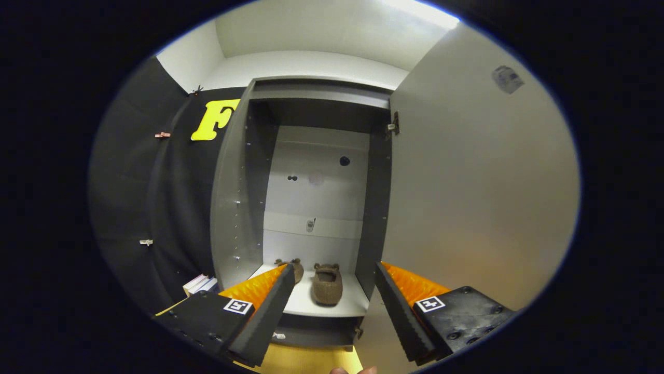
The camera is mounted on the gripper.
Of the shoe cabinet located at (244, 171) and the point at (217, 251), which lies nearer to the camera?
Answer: point at (217, 251)
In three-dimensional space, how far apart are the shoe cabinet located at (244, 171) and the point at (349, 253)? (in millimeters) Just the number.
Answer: 456
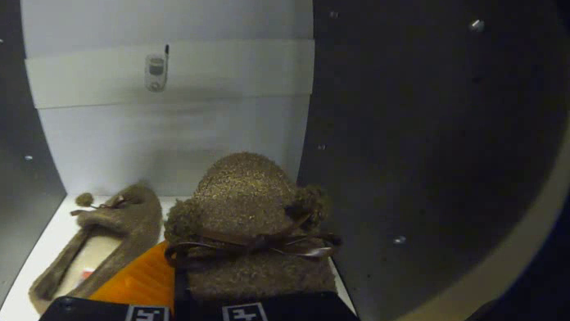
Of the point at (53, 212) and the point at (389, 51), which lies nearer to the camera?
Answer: point at (389, 51)
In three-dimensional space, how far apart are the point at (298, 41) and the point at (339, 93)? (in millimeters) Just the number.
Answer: 85
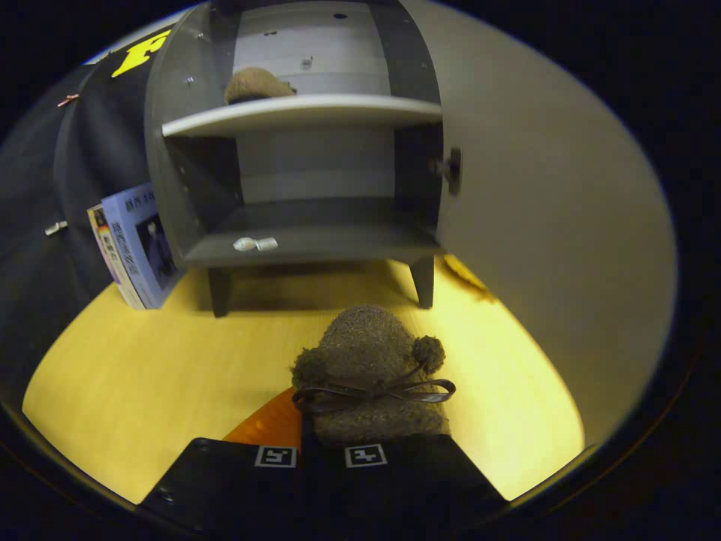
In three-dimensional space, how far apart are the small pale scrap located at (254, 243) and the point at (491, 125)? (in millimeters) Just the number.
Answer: 299
